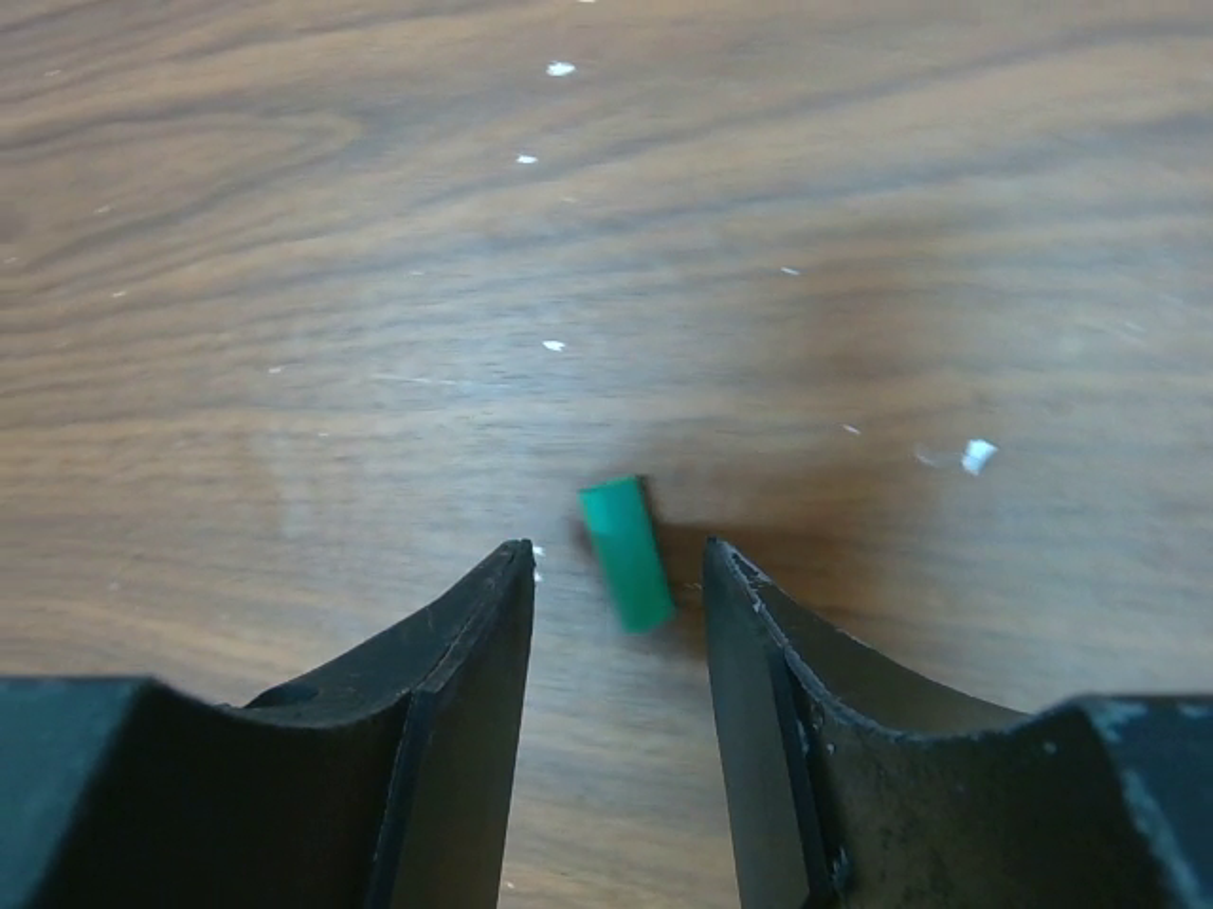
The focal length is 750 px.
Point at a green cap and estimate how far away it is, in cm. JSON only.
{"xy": [626, 553], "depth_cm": 15.4}
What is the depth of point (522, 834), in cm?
17.8
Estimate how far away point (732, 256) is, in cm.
14.3
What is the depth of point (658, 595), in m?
0.15
